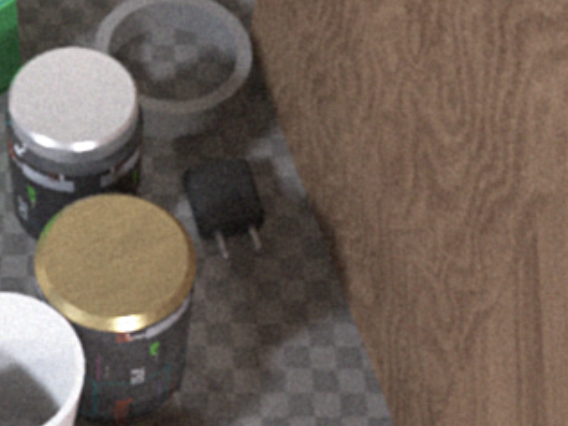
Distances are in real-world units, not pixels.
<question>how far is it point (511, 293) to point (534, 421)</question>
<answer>around 66 mm</answer>
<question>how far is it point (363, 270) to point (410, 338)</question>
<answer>around 61 mm</answer>
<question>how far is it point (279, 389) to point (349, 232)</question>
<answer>around 90 mm</answer>
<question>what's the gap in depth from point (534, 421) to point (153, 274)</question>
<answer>around 161 mm</answer>
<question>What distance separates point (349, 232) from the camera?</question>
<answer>around 711 mm</answer>
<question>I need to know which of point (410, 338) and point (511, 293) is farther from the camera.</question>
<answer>point (410, 338)</answer>
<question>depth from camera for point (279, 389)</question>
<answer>around 704 mm</answer>
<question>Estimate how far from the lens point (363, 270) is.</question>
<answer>around 700 mm</answer>
